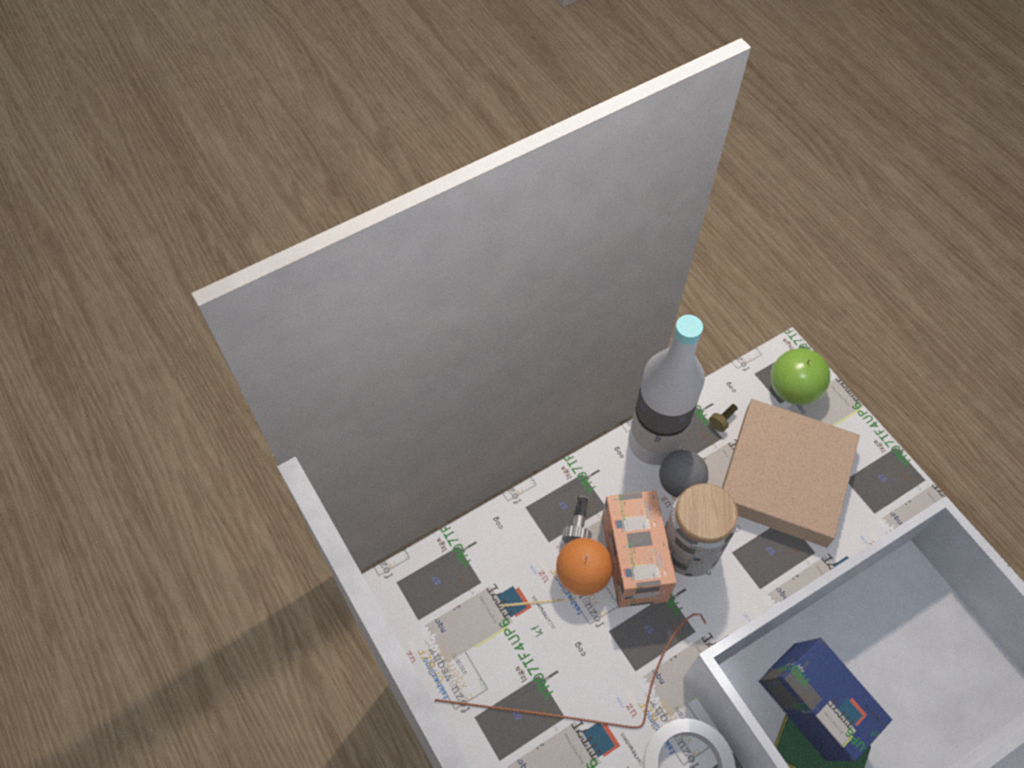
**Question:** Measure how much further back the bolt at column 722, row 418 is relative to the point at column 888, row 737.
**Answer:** 18 cm

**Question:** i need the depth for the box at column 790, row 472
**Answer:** 130 cm

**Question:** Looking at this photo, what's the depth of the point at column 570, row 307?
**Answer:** 154 cm

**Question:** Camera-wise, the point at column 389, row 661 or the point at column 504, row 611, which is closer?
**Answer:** the point at column 389, row 661

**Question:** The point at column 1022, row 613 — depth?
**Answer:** 115 cm

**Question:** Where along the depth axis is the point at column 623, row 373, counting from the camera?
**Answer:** 188 cm

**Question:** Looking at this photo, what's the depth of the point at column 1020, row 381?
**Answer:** 214 cm

